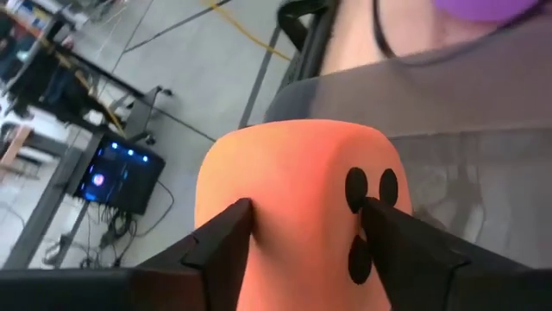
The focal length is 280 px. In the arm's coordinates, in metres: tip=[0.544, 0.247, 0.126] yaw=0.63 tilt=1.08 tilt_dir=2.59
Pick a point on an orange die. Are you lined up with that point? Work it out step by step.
Orange die: pixel (293, 207)
Spot straight below the gripper: (304, 206)
Gap right in the picture ≈ 0.007 m (measured parallel to the ground, though from here the point appears left of the landing spot)
Gap up in the picture ≈ -0.009 m
Picture right, in the arm's axes = (cos(yaw), sin(yaw)) = (cos(0.63), sin(0.63)) = (0.808, 0.589)
Picture up, in the arm's axes = (-sin(yaw), cos(yaw)) = (-0.589, 0.808)
Move = gap right × picture right + gap up × picture up = 0.007 × (0.808, 0.589) + (-0.009) × (-0.589, 0.808) = (0.011, -0.003) m
Target = tip + move = (0.544, 0.247) + (0.011, -0.003) = (0.555, 0.244) m
Length of the move = √(0.011² + (-0.003)²) = 0.011 m
Lined up (within 0.02 m)? 0.011 < 0.02, so yes
